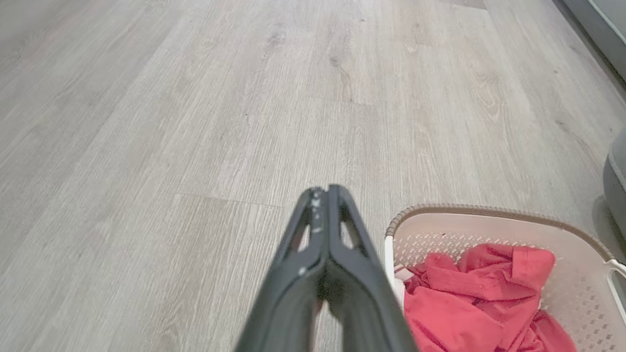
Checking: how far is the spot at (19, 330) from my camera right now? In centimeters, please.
54.1 centimeters
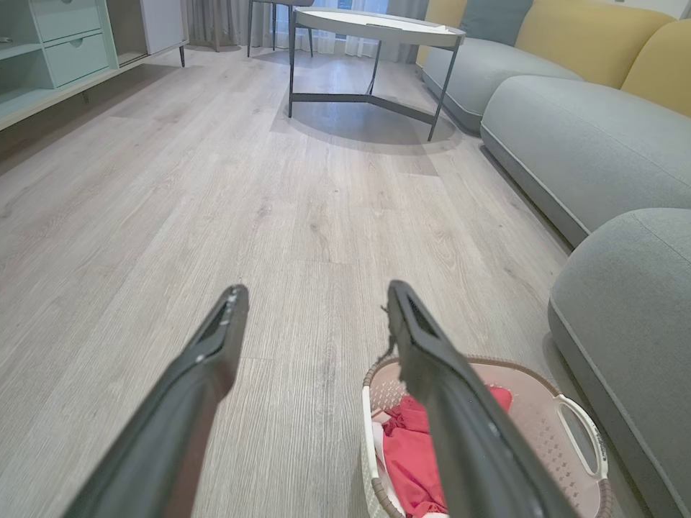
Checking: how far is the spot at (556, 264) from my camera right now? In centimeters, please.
105.1 centimeters
